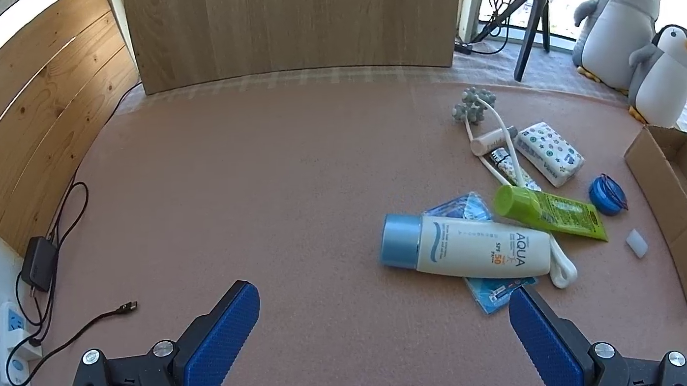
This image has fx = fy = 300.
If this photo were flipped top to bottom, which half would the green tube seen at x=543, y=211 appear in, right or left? right
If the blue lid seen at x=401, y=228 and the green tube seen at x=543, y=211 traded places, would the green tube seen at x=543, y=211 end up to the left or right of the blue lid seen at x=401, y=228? left
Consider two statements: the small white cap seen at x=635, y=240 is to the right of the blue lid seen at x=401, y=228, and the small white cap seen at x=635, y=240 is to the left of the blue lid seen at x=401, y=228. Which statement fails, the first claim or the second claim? the second claim
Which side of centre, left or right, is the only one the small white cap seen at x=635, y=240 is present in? right
